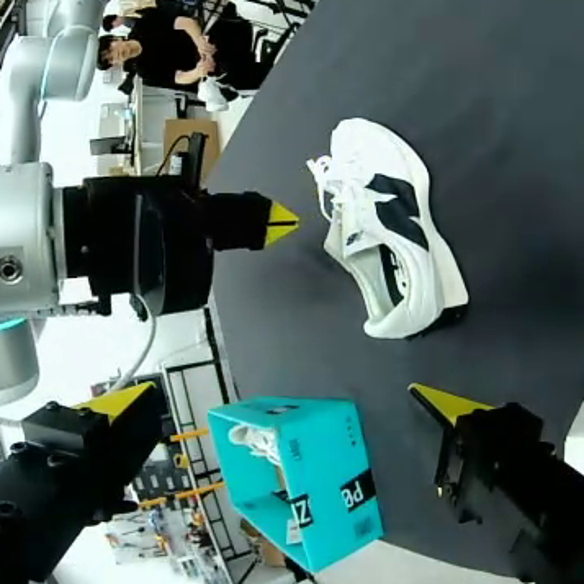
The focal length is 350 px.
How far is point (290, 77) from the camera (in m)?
0.616
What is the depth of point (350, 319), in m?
0.532
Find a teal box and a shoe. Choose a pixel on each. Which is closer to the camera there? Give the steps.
Teal box: pixel (313, 504), depth: about 43.7 cm
Shoe: pixel (372, 179), depth: about 38.2 cm
Compare the depths: 38.2 < 43.7
Answer: shoe
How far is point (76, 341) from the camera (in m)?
2.755
